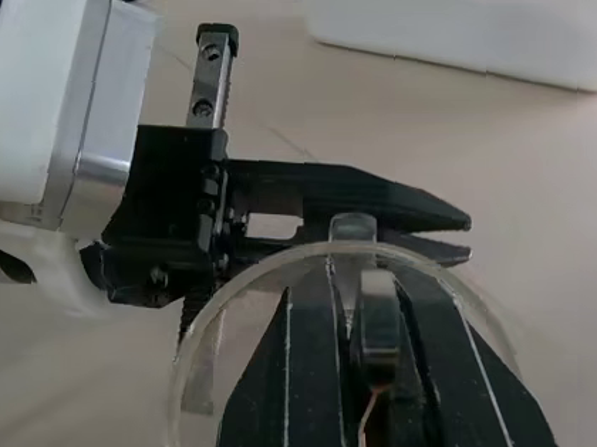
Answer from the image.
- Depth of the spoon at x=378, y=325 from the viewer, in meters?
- I'd say 0.066 m.
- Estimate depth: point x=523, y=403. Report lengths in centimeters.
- 6.3 cm from the camera.
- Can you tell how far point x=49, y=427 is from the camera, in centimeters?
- Maybe 23.1 cm.
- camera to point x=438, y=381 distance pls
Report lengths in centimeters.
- Estimated at 6.4 cm.
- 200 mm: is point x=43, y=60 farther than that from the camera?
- nope
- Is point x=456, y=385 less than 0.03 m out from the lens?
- nope
